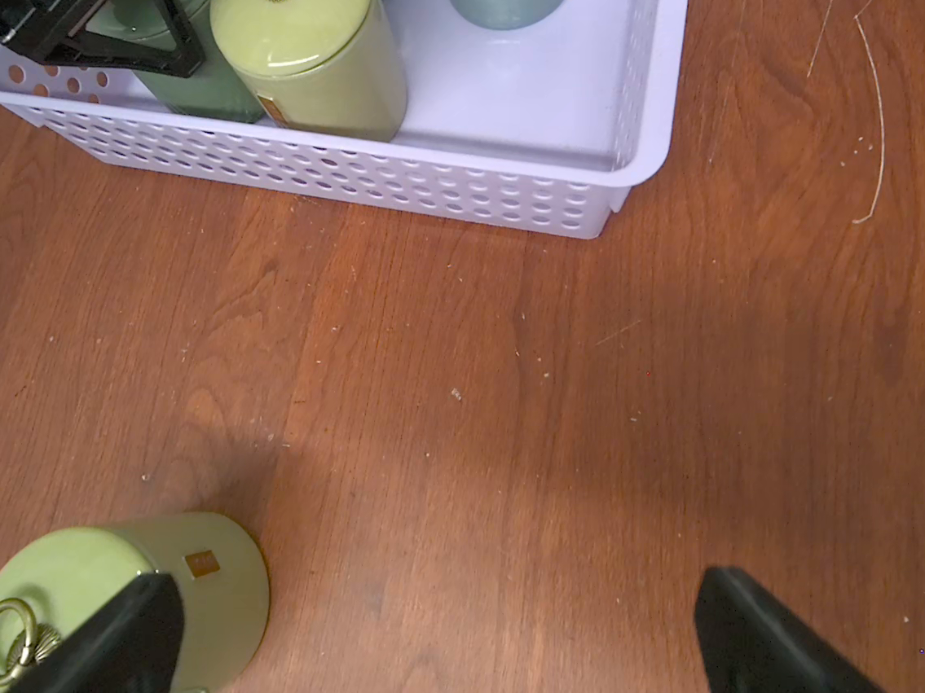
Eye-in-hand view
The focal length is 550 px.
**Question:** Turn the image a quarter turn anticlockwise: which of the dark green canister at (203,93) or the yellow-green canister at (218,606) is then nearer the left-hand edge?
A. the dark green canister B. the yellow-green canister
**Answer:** A

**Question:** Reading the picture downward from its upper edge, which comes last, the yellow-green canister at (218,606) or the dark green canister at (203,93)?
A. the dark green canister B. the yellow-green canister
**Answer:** B

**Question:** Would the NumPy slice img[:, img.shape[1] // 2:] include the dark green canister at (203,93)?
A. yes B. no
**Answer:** B

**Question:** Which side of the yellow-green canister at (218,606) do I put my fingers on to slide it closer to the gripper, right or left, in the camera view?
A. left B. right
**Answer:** A

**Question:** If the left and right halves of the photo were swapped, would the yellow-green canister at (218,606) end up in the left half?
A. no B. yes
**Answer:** A

